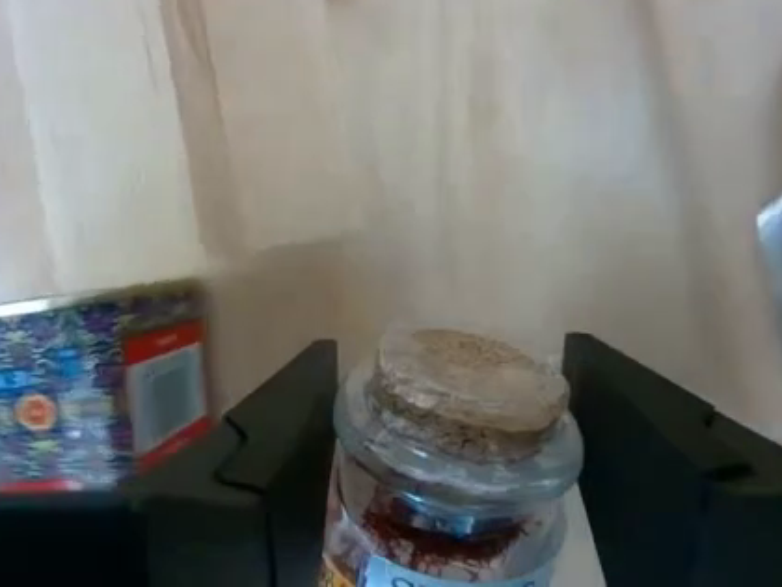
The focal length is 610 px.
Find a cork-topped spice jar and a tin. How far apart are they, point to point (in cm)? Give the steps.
Cork-topped spice jar: at (457, 448), depth ≈ 7.9 cm
Tin: at (23, 382), depth ≈ 11.5 cm
Difference in the image plane ≈ 7.9 cm
Depth difference = 11.5 − 7.9 = 3.6 cm
Total distance = √(difference in the image plane² + depth difference²) = √(7.9² + 3.6²) = 8.7 cm
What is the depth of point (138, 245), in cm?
16.0
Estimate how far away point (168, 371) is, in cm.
13.0
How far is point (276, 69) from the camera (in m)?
0.15
